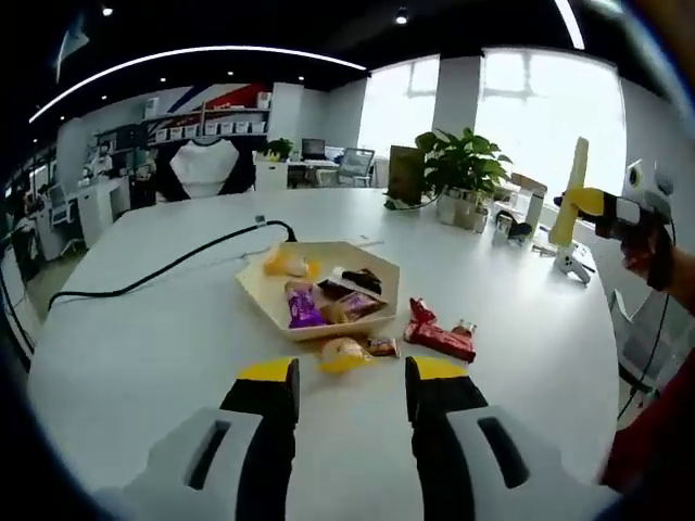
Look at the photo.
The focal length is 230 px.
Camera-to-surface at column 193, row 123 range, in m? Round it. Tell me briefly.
About 3.1 metres from the camera.
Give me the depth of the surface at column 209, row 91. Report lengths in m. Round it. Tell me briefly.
Somewhere near 3.0 metres.
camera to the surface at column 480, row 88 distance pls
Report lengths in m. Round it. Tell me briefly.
Its depth is about 1.7 metres.
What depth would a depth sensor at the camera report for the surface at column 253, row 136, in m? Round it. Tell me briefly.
Its depth is about 3.8 metres.
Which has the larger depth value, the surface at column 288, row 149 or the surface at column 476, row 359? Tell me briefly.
The surface at column 288, row 149, by depth.
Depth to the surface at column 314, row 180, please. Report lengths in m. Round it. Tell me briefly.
3.0 metres.
